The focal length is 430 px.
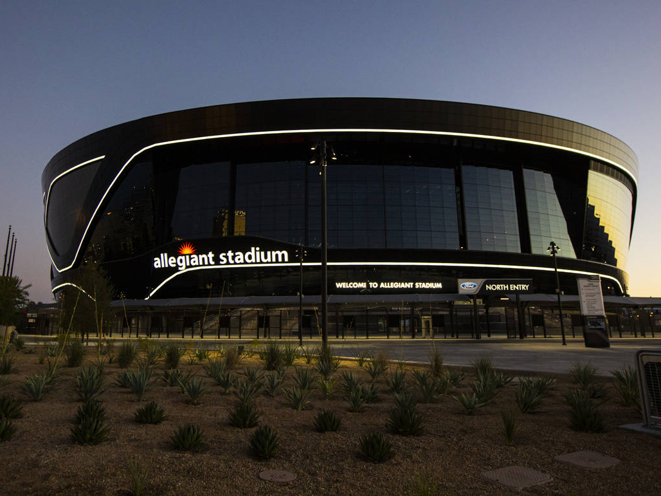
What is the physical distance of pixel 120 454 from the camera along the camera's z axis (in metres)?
4.99

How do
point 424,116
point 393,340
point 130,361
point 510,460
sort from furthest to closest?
point 424,116 > point 393,340 > point 130,361 > point 510,460

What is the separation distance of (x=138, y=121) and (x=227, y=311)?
29206 mm

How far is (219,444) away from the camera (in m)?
5.46

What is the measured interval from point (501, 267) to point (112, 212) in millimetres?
54614

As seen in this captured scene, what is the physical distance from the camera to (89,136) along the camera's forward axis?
64125mm

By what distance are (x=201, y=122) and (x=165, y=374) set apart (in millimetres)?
52389

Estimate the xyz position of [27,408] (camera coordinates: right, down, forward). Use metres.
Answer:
(-4.94, 2.62, 6.94)

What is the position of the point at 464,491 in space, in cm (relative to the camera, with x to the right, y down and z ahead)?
(129, 236, 421)

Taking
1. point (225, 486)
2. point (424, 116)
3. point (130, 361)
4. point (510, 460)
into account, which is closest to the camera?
point (225, 486)

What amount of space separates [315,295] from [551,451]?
47099 mm

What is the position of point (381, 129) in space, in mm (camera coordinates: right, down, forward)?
(6359, -14789, 54154)

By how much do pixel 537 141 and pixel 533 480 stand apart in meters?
62.1

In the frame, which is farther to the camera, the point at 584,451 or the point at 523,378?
the point at 523,378

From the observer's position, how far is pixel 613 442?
584 centimetres

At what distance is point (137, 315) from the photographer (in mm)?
53191

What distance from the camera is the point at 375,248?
54.4 metres

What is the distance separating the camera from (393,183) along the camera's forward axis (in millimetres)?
57641

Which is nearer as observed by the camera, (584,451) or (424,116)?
(584,451)

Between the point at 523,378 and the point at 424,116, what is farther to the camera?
the point at 424,116

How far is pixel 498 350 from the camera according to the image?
82.6ft

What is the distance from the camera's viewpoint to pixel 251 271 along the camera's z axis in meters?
55.2

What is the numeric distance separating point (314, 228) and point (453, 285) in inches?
754
